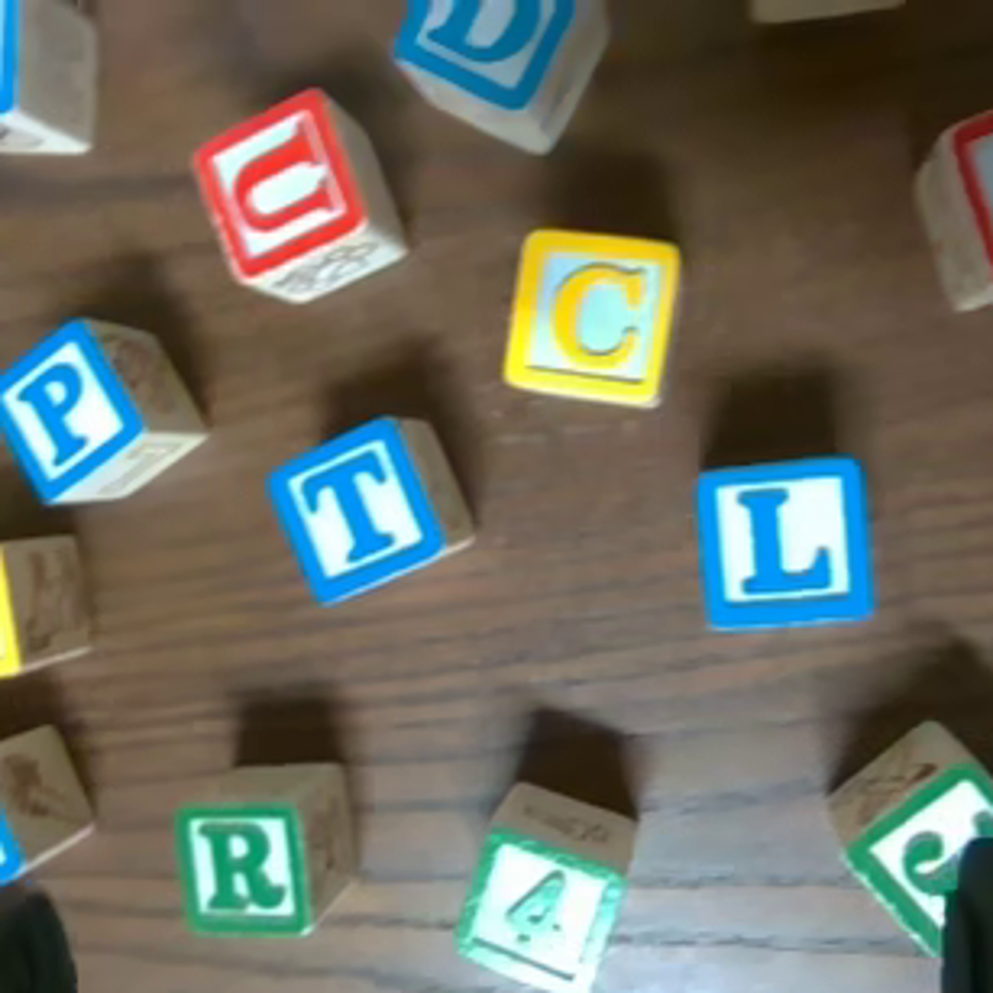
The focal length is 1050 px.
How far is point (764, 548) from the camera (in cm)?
19.7
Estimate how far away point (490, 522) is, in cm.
23.9
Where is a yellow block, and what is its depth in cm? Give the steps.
Pixel: (596, 295)
Edge pixels: (579, 395), (605, 239)
Span in the image = √((605 - 579)² + (395 - 239)²) = 158 px
Physical span ≈ 2.9 cm
Distance from the camera = focal length · physical span / span in the image = 1050 · 2.9 / 158 = 19.3 cm
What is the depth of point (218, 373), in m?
0.250
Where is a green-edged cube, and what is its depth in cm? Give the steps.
Pixel: (561, 842)
Edge pixels: (518, 977), (576, 803)
Span in the image = √((576 - 518)² + (977 - 803)²) = 183 px
Physical span ≈ 3.9 cm
Distance from the camera = focal length · physical span / span in the image = 1050 · 3.9 / 183 = 22.4 cm
